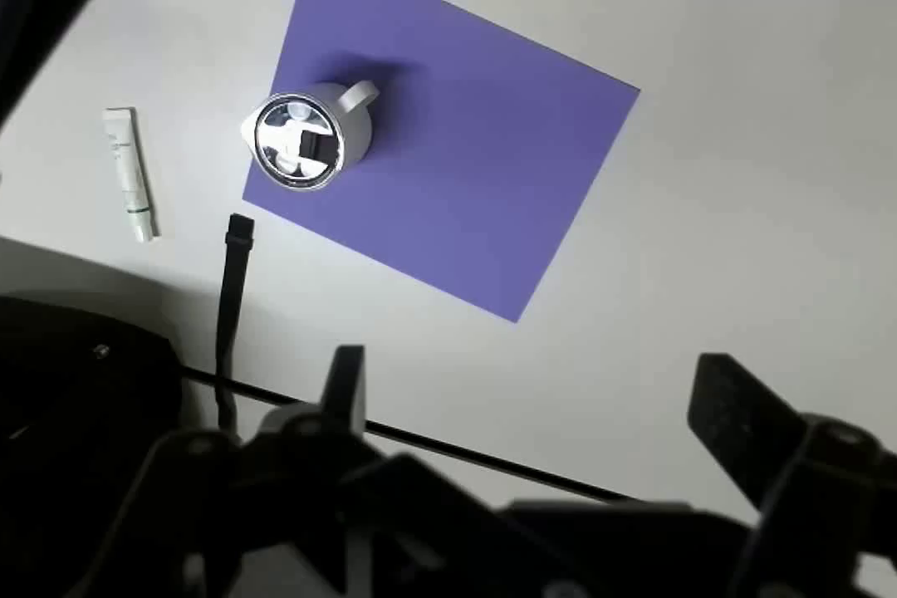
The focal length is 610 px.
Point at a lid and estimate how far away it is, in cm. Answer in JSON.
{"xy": [298, 139], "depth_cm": 52.9}
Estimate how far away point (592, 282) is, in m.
0.633
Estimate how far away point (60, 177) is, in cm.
69.7
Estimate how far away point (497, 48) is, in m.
0.558
